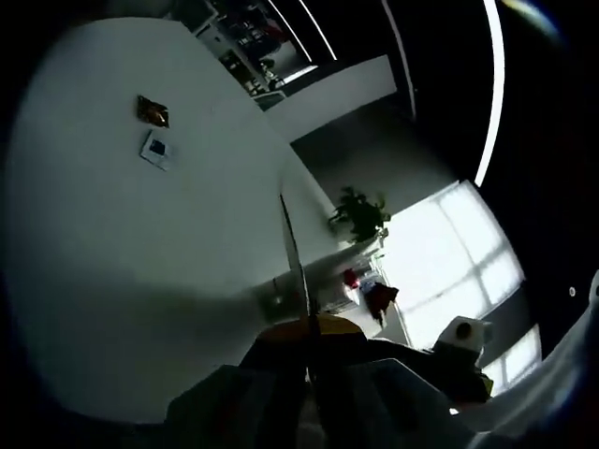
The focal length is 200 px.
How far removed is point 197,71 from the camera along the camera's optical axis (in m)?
0.407

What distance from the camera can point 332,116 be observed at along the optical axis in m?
2.747

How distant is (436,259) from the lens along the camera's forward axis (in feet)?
6.571

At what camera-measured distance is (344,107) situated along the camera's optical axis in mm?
2631

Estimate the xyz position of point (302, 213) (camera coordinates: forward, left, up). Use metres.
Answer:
(0.708, 0.001, 0.036)

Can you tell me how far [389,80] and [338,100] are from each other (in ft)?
3.147

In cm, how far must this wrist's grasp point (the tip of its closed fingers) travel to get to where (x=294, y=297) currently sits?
13.9

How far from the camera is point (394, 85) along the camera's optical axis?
2359mm

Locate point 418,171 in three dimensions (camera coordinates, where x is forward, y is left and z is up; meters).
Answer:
(2.484, -1.706, 0.769)

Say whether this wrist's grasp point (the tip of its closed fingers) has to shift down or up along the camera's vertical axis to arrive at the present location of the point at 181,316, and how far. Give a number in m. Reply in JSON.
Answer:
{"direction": "down", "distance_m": 0.037}

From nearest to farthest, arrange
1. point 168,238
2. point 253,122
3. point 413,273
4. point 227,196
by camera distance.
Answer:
point 168,238 → point 227,196 → point 253,122 → point 413,273

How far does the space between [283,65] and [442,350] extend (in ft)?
21.937

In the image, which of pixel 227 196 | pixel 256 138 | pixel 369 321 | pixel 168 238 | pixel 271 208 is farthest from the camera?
pixel 369 321

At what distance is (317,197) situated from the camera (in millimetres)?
1209

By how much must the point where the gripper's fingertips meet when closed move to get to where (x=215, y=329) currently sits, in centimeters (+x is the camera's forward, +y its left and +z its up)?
(4.9, 9.0, -6.2)

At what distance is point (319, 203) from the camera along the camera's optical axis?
3.796 ft

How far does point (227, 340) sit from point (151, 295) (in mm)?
98

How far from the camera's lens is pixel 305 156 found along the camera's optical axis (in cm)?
350.7

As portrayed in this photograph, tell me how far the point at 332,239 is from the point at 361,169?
2.271 m

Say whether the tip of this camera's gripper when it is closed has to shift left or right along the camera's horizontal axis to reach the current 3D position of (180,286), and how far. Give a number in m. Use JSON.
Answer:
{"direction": "left", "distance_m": 0.120}

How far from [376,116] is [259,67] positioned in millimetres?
2309

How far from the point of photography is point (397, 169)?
2.647 m

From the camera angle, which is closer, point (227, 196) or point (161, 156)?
point (161, 156)

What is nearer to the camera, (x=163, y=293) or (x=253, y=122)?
(x=163, y=293)

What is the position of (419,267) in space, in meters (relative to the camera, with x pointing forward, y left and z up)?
(2.078, -1.430, -0.542)

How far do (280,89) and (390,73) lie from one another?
1772 millimetres

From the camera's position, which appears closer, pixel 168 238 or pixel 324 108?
pixel 168 238
